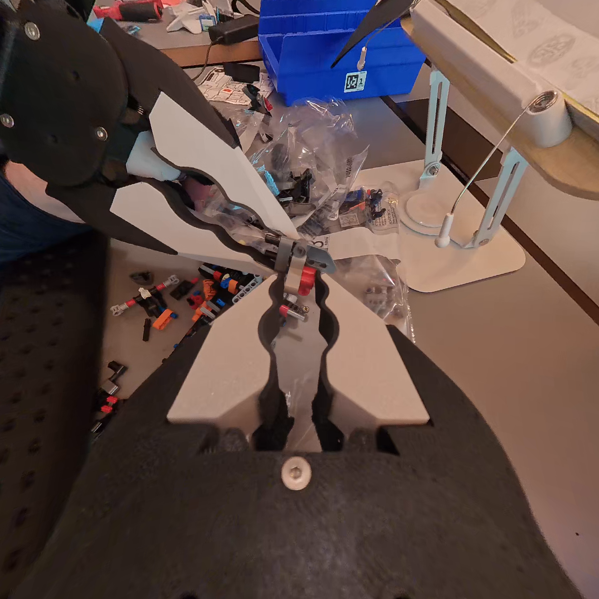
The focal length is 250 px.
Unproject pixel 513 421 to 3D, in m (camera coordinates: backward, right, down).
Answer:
(-0.223, 0.190, 0.108)

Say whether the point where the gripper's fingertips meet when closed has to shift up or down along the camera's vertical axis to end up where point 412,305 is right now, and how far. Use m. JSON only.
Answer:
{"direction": "down", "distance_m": 0.022}

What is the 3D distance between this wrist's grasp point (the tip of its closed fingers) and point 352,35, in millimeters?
477

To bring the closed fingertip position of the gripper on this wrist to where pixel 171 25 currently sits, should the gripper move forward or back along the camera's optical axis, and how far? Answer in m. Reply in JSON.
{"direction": "forward", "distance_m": 0.431}

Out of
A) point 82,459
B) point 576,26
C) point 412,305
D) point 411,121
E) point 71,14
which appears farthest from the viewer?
point 411,121

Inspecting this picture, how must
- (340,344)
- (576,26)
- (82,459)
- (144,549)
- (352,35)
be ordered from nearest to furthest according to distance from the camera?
(144,549) → (340,344) → (576,26) → (82,459) → (352,35)

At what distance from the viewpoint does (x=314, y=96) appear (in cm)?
48.5

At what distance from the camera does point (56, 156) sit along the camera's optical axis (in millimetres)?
125

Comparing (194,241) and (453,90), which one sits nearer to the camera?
(194,241)

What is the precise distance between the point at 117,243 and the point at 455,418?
1.265 ft

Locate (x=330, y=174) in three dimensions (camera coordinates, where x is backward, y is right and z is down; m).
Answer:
(-0.265, 0.033, -0.132)

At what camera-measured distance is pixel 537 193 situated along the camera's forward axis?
1.223 feet

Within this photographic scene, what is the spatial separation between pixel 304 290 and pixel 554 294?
12.55 inches

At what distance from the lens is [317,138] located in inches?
14.02

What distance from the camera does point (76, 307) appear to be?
0.251 meters

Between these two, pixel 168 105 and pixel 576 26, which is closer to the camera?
pixel 168 105

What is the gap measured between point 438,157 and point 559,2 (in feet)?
0.669

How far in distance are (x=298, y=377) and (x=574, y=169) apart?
0.778ft

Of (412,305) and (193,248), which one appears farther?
(412,305)

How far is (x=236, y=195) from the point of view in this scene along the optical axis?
13.7 centimetres

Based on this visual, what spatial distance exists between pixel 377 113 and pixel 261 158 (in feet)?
1.162

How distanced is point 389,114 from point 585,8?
0.387 metres

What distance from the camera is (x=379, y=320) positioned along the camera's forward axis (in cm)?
9.7

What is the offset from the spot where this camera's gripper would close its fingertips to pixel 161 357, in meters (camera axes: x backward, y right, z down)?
(-0.096, -0.137, 0.072)

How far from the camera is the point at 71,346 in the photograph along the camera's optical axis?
231 mm

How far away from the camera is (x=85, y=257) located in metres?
0.283

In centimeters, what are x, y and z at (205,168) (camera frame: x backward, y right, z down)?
(-13.2, -5.0, -6.9)
